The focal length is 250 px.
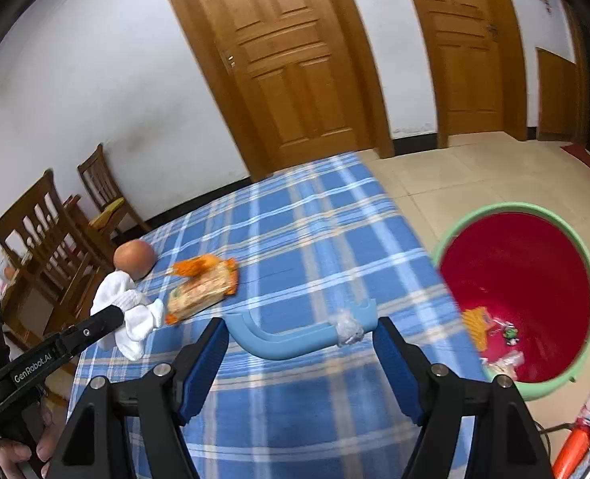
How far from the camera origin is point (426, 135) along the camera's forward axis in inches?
55.11

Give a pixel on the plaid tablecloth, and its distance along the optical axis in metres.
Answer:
(299, 236), 0.301 metres

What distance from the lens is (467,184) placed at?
110.5cm

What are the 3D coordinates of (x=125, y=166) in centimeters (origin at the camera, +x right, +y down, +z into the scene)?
(-128.9, -57.8, 148.7)

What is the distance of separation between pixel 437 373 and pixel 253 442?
158 mm

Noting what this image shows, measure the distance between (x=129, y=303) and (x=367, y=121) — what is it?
5.887 feet

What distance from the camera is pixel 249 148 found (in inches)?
60.67

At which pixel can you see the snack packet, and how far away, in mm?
(203, 290), 259 mm

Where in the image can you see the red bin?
(515, 300)

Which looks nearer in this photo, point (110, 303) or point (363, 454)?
point (363, 454)

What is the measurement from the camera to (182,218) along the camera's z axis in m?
0.476

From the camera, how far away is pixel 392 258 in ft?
0.751

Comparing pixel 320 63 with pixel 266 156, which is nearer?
pixel 320 63

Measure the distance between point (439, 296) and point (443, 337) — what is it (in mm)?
39

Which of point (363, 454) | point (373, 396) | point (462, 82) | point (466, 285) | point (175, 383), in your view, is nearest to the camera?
point (175, 383)

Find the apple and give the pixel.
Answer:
(133, 258)

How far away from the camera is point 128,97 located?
1.164m

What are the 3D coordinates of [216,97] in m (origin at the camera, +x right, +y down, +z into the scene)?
(-0.479, -0.879, 1.272)

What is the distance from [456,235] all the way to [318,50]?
62.56 inches

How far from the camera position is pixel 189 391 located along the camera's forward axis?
63mm

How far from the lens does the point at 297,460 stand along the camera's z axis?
0.123 metres
